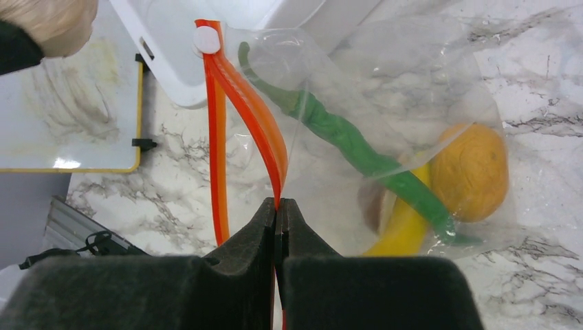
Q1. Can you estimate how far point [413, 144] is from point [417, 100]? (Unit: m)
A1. 0.048 metres

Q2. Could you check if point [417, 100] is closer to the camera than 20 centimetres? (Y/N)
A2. N

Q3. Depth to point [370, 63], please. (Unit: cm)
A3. 35.2 centimetres

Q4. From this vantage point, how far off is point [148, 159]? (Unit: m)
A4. 0.521 metres

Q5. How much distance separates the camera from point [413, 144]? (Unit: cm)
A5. 32.3 centimetres

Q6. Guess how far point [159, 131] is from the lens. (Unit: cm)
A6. 51.1 centimetres

